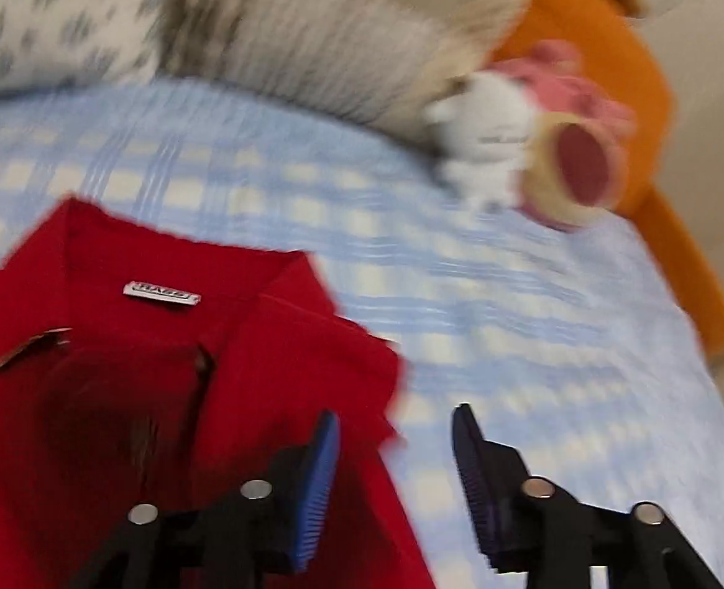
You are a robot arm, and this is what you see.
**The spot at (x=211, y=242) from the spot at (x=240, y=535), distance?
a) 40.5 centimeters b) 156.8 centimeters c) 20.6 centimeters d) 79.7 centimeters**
c) 20.6 centimeters

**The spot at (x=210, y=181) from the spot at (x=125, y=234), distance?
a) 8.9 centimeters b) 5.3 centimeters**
a) 8.9 centimeters

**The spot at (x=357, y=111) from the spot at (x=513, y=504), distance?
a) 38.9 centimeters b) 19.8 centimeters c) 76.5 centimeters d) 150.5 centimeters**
a) 38.9 centimeters

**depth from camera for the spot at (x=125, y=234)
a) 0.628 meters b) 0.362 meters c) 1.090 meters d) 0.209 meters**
d) 0.209 meters

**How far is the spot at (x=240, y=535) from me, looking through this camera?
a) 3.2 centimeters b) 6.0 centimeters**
b) 6.0 centimeters

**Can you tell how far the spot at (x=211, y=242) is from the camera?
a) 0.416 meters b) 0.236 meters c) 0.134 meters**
b) 0.236 meters

